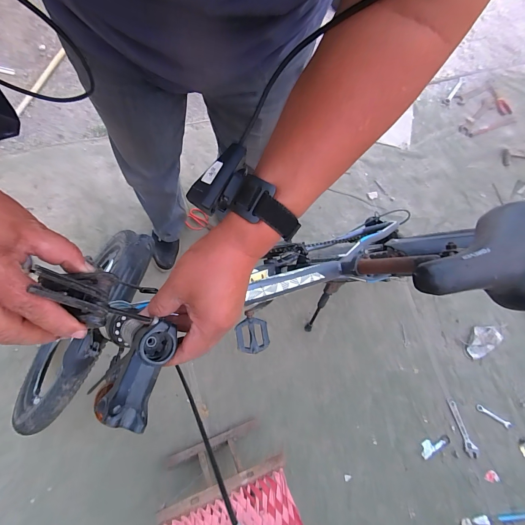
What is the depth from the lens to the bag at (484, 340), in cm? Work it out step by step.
Opposite edges: (466, 343), (501, 342)
Physical size parallel to the image plane ≈ 12.6 cm
Apparent size = √((501 − 466)² + (343 − 342)²) = 35 px
Focal length ≈ 300 px
Distance from the camera = focal length × physical size / apparent size = 300 × 12.6 / 35 = 108.0 cm
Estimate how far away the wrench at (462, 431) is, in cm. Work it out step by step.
Opposite edges: (446, 400), (476, 458)
Physical size parallel to the image plane ≈ 22.2 cm
Apparent size = √((476 − 446)² + (458 − 400)²) = 65 px
Distance from the camera = focal length × physical size / apparent size = 300 × 22.2 / 65 = 102.5 cm
